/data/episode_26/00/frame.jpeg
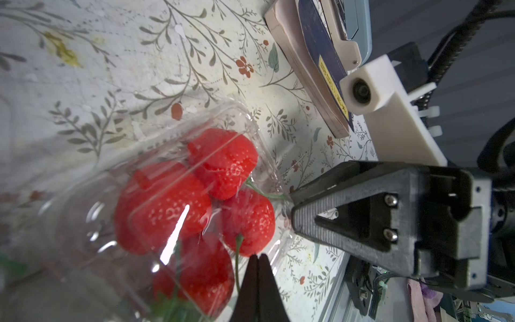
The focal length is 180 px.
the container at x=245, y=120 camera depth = 16 cm
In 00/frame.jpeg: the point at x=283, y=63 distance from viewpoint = 21 cm
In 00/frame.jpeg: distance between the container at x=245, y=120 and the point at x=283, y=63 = 10 cm
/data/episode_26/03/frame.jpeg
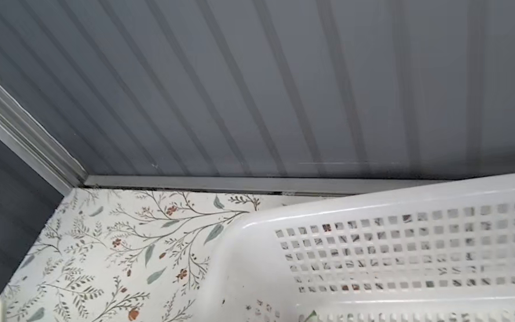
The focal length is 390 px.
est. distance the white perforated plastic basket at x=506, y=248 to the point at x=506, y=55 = 14 cm
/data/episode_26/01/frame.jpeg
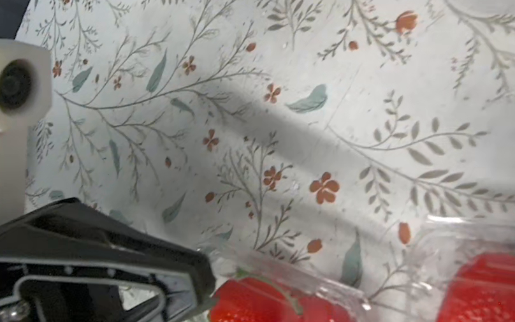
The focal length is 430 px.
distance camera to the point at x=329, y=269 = 23 cm
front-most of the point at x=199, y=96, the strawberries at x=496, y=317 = the strawberries at x=496, y=317
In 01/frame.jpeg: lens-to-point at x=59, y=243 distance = 17 cm
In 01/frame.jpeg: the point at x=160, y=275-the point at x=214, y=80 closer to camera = the point at x=160, y=275
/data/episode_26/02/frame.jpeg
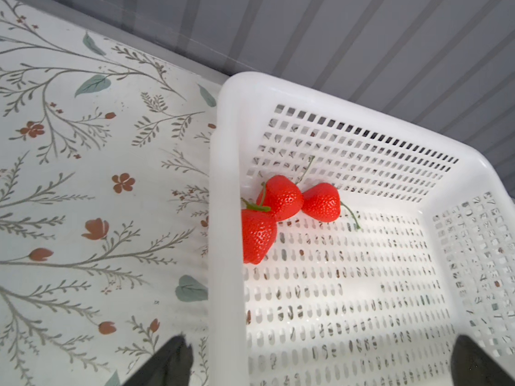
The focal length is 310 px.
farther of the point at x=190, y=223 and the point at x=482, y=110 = the point at x=482, y=110
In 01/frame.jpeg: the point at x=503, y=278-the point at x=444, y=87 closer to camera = the point at x=503, y=278
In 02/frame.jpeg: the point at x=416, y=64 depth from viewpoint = 36 cm
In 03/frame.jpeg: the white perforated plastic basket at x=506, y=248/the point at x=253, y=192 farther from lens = the point at x=253, y=192
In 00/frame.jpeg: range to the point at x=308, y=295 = 18 cm
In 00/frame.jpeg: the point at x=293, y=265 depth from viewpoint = 18 cm
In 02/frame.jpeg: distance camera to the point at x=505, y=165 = 51 cm
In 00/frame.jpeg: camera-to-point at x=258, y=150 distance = 16 cm
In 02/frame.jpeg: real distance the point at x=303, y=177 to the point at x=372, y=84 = 18 cm
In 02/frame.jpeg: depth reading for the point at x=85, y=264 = 24 cm
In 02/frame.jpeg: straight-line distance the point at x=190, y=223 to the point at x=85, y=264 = 7 cm
